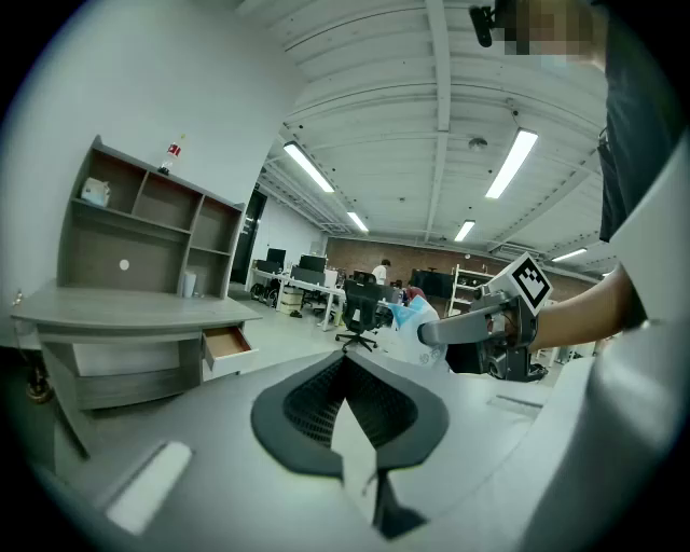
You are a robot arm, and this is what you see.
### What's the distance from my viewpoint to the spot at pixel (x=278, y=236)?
roughly 4.328 m

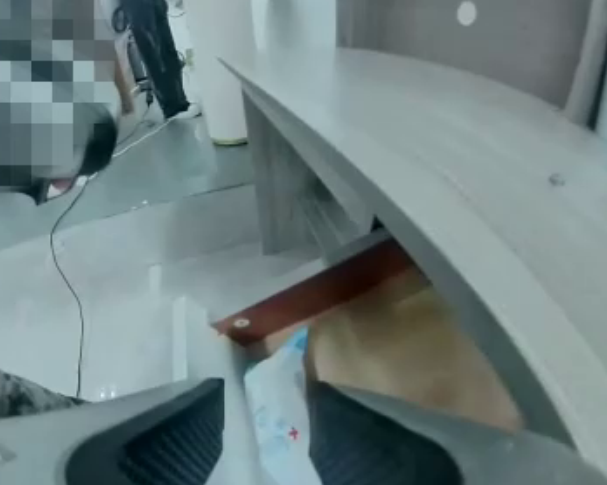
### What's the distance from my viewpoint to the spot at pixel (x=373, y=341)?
roughly 0.195 m

